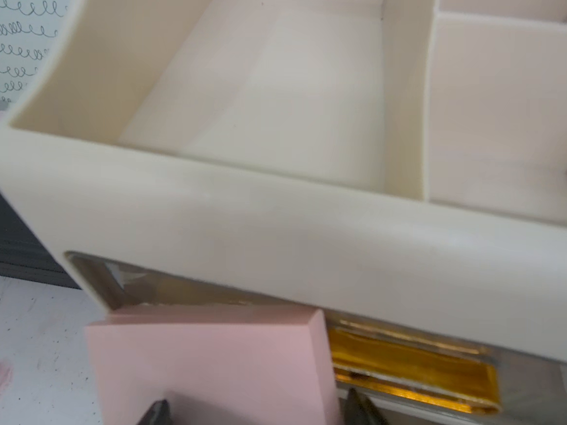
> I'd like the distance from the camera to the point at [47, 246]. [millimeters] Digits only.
76
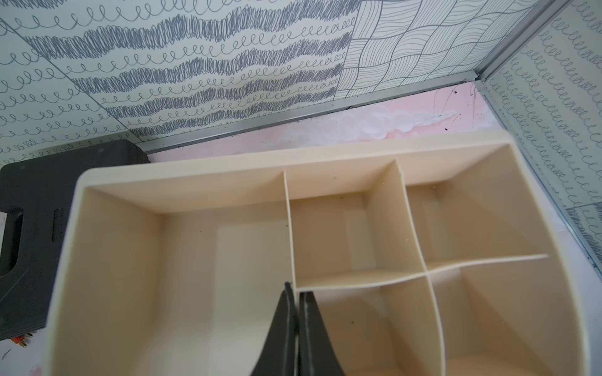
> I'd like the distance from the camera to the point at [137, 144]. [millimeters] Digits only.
427
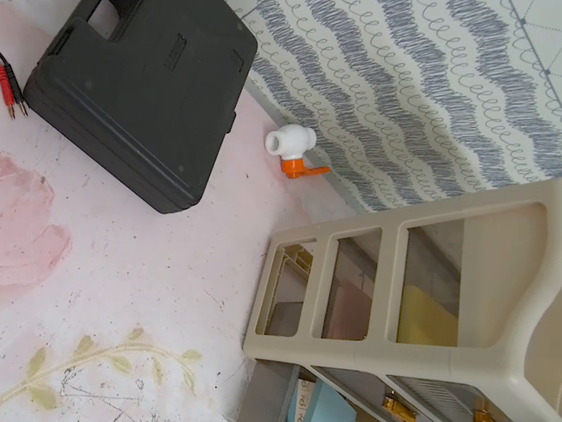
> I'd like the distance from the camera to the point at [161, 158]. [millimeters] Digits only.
365
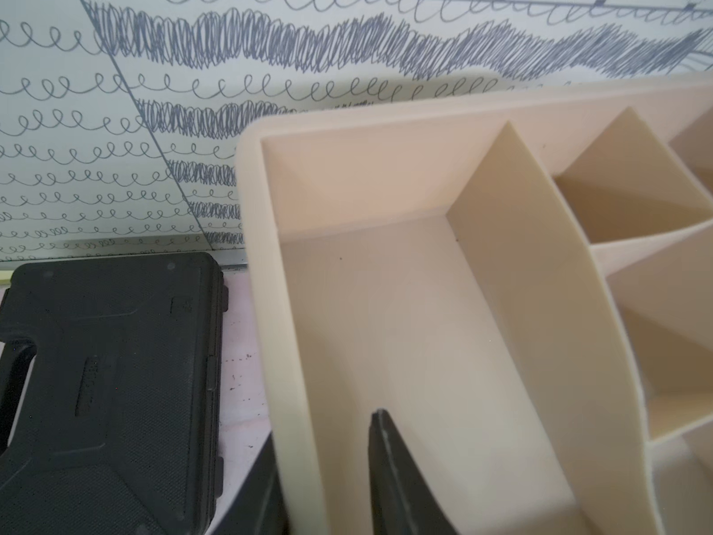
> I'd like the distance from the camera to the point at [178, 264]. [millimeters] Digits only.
287
